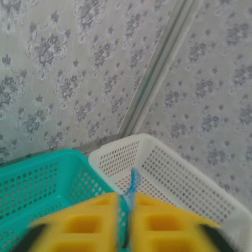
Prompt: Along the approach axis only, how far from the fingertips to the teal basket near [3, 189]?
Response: 18.5 cm.

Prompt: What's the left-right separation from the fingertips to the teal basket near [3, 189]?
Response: 19.5 cm to the left.

